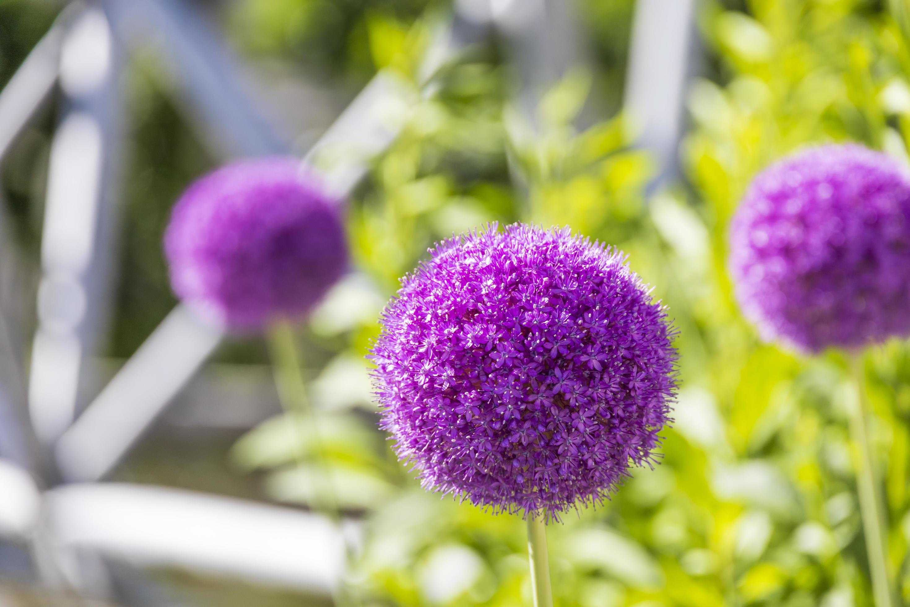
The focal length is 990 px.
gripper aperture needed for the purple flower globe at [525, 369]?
About 11.5 cm
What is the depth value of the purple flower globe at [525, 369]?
About 36.7 cm
